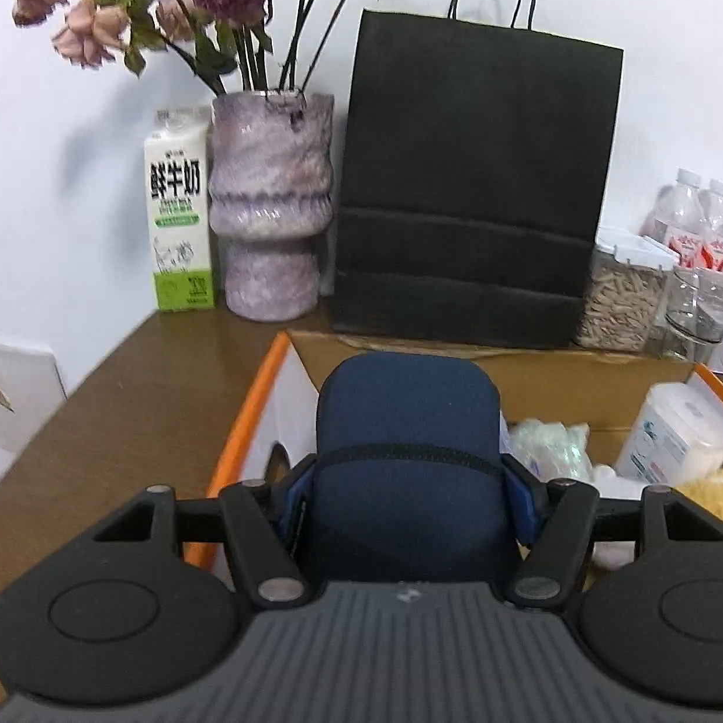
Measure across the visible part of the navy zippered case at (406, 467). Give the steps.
Real size ≈ 5.7 cm
Edges: (311, 468), (502, 466)
Apparent size = √((502 - 311)² + (468 - 466)²) = 191 px
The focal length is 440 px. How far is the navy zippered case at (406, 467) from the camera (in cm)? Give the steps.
Depth = focal length × real size / apparent size = 440 × 5.7 / 191 = 13.1 cm
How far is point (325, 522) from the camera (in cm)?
10.8
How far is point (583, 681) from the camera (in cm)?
3.8
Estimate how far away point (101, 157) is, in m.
0.459
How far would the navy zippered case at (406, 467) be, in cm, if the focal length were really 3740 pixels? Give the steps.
Depth = focal length × real size / apparent size = 3740 × 5.7 / 191 = 111.6 cm
